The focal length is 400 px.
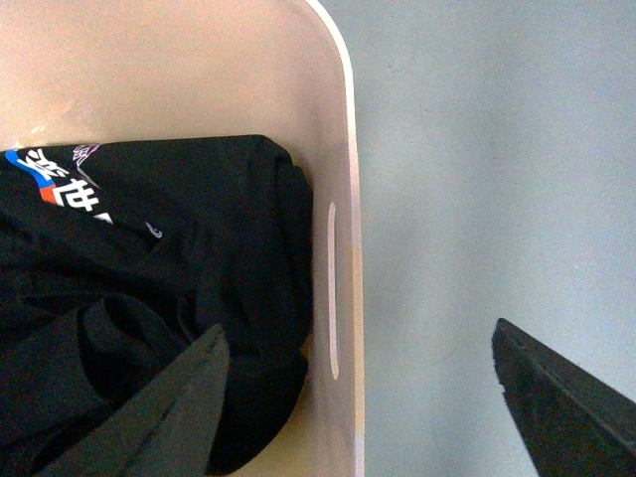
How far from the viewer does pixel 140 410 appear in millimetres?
73

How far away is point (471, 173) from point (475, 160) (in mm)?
15

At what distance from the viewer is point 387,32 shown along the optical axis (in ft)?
1.351

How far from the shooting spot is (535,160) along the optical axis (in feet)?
1.338

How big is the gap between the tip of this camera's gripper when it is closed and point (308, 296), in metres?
0.172

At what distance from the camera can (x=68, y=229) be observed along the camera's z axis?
304 millimetres

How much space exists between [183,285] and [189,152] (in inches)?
3.91

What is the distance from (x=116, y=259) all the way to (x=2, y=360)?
95 mm

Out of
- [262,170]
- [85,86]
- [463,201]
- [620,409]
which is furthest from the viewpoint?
[463,201]

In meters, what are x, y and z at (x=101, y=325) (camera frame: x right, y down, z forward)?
(-0.146, 0.056, 0.266)

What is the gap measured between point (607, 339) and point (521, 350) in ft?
1.284

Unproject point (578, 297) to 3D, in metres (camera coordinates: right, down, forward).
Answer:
(0.261, 0.055, 0.394)

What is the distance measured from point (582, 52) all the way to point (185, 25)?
1.449ft

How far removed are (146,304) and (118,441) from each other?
243 mm

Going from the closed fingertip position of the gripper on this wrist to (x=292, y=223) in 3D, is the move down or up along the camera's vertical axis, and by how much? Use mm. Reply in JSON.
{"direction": "up", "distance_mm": 36}

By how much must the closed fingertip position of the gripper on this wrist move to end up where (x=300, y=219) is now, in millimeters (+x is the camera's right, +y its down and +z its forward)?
(-20, -39, 173)

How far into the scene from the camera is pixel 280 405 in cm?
27.2

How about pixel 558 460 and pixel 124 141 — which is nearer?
pixel 558 460

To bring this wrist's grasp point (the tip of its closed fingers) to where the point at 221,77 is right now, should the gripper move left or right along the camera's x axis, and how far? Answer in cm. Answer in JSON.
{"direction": "left", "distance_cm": 6.1}

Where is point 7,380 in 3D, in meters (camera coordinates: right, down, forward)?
(-0.203, 0.089, 0.256)

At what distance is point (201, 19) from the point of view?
0.561ft

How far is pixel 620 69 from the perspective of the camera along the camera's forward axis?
42.7 cm

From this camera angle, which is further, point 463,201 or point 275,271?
point 463,201

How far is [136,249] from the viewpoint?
30.5cm

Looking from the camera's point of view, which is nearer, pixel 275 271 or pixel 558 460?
pixel 558 460

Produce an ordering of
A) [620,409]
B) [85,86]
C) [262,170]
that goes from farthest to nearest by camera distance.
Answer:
[262,170] → [85,86] → [620,409]

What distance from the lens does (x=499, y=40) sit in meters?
0.421
